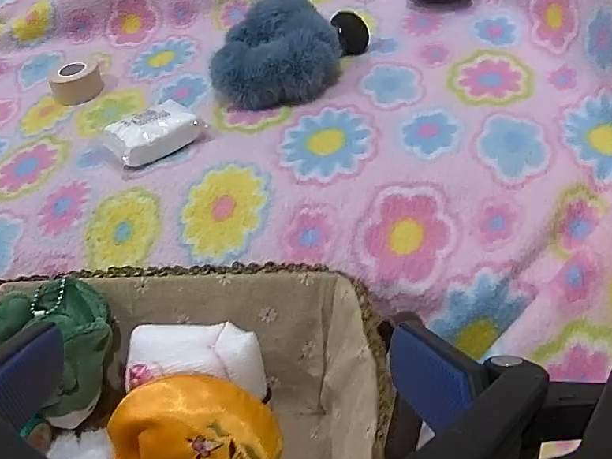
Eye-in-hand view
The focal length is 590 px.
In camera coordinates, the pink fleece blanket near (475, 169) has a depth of 33.6 centimetres.
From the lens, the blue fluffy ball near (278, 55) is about 42.4 centimetres away.
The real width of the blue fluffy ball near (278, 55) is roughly 9.7 centimetres.
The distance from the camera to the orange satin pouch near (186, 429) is 23.9 centimetres.
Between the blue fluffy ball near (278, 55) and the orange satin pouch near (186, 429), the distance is 27.8 centimetres.
